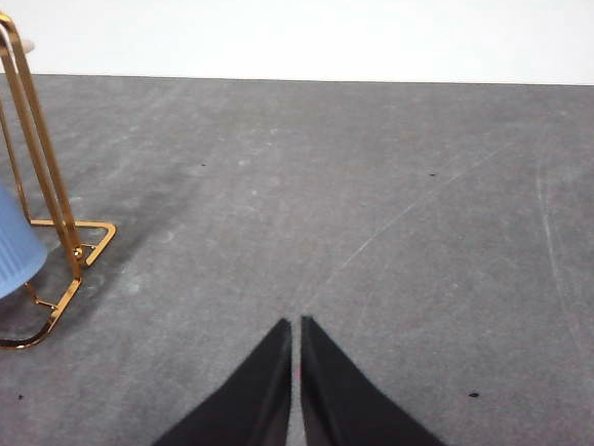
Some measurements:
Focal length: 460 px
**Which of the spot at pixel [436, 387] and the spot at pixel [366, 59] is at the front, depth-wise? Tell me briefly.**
The spot at pixel [436, 387] is nearer the lens.

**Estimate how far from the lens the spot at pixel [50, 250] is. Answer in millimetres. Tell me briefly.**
Estimated at 351 millimeters.

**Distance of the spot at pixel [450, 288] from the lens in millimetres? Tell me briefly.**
Roughly 310 millimeters.

